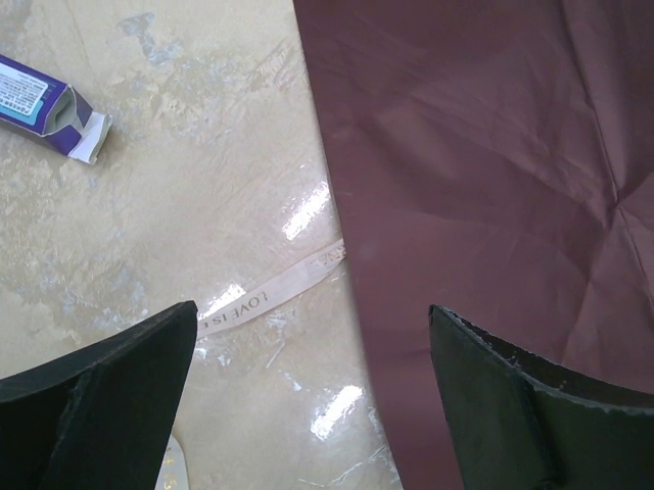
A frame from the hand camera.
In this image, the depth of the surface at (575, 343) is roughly 14.1 in.
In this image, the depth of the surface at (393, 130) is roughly 14.6 in.
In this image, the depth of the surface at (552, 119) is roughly 15.2 in.
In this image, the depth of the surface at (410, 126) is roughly 14.7 in.
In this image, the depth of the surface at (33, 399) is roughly 2.6 in.
